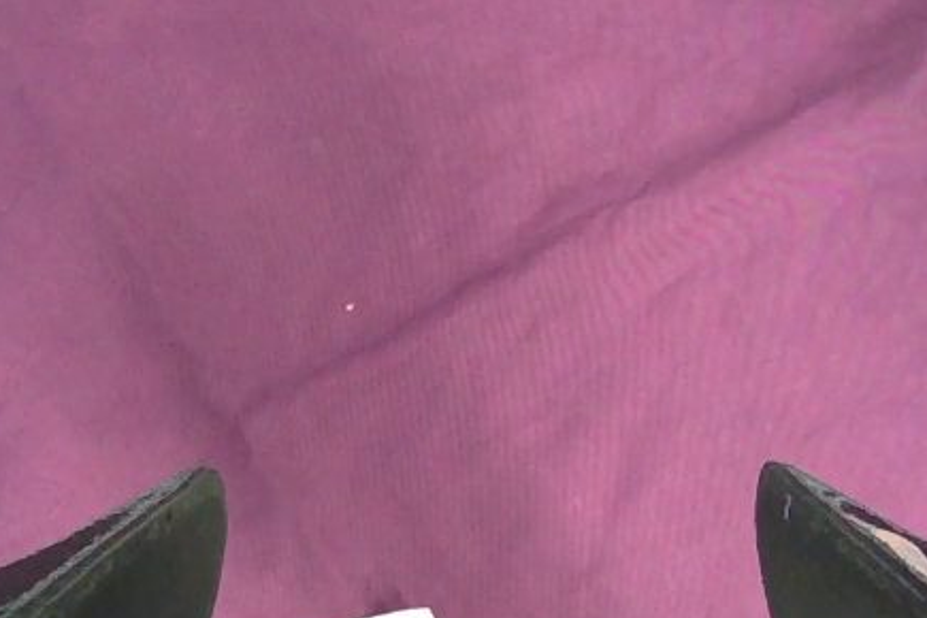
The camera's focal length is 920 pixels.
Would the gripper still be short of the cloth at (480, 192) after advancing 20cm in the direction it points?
No
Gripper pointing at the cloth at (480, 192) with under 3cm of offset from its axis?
No
